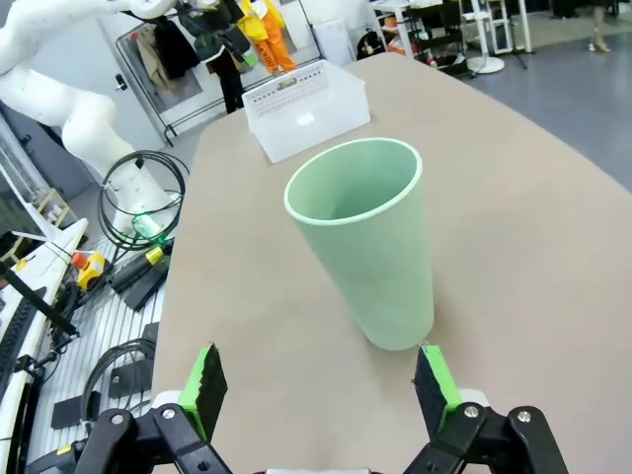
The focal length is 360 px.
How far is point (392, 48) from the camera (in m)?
2.81
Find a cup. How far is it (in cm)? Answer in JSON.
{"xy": [370, 248], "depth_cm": 19.8}
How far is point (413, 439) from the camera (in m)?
0.24
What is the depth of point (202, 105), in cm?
371.9
